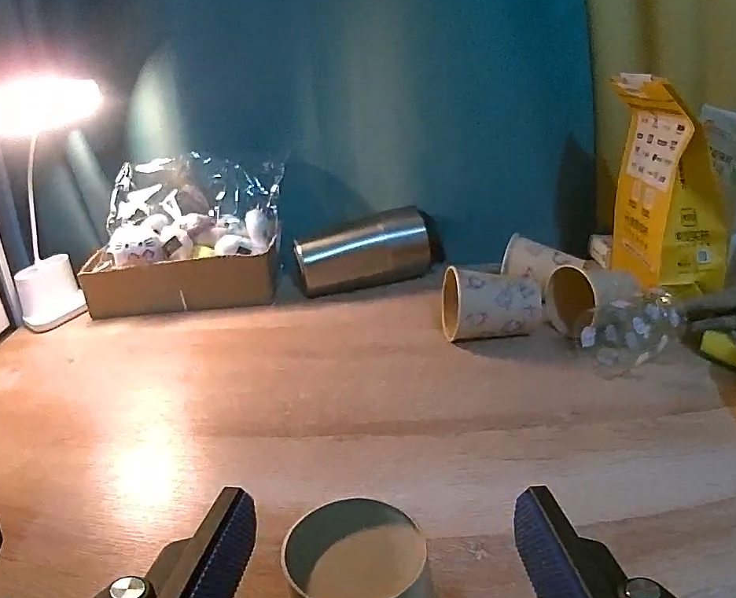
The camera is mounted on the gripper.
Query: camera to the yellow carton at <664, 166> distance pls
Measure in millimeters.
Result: Roughly 423 mm
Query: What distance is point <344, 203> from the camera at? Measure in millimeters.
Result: Roughly 654 mm
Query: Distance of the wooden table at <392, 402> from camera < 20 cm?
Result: No
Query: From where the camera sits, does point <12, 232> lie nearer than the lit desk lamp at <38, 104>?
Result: No
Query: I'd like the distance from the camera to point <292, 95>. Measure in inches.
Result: Roughly 22.8 in
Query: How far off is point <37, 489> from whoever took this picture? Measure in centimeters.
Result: Roughly 28.6 cm
